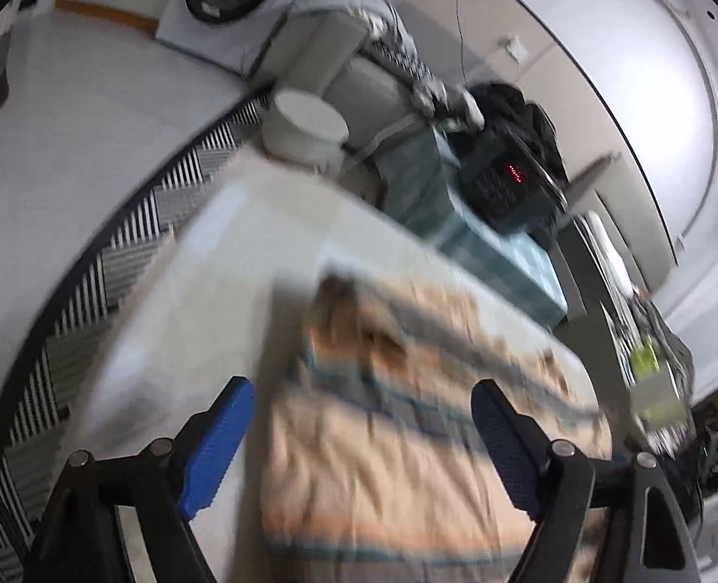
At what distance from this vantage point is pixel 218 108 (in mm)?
1133

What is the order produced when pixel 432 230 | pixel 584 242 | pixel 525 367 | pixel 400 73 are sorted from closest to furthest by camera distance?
pixel 525 367
pixel 432 230
pixel 400 73
pixel 584 242

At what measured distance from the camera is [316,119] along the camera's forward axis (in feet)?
3.514

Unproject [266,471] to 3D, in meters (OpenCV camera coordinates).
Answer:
(-0.050, 0.095, 0.147)

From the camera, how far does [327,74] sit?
1117 mm

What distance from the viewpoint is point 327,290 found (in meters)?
0.228

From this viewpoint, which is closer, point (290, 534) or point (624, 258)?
point (290, 534)

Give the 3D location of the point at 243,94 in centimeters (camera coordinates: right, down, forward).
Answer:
(-56.0, -95.1, 128.2)

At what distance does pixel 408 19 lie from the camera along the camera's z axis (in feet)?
4.591

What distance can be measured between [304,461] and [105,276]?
26.85 inches

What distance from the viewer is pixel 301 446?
0.526 feet

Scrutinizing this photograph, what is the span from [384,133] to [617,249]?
8.709 feet

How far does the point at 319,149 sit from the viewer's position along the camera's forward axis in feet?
3.510

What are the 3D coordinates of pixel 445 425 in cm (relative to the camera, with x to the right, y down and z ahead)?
(6.7, 10.4, 22.9)

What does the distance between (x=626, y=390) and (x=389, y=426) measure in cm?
80.0

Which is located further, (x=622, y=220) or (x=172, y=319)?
(x=622, y=220)

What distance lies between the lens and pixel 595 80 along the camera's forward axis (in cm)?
149.5

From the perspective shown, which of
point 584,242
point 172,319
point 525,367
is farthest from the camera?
point 584,242

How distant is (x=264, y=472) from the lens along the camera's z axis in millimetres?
149

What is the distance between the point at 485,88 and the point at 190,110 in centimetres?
166.2

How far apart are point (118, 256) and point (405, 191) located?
36.57 inches

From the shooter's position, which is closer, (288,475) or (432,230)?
(288,475)

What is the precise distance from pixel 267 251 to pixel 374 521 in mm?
200
